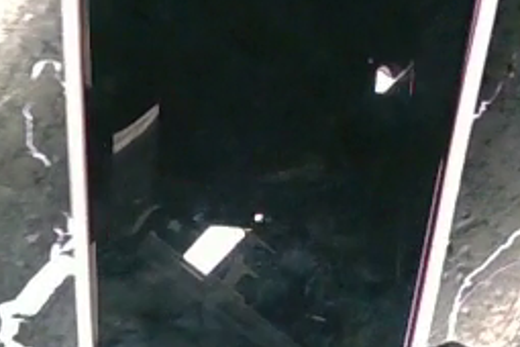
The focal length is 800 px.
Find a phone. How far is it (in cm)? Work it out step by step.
Location: (276, 103)
Endpoints: (68, 98), (476, 98)
Span in the image = 476 - 68 = 408 px
Actual span ≈ 7.5 cm
Distance from the camera = focal length × actual span / span in the image = 800 × 7.5 / 408 = 14.7 cm
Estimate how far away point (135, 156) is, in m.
0.154
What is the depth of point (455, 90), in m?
0.143
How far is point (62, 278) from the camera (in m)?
0.182
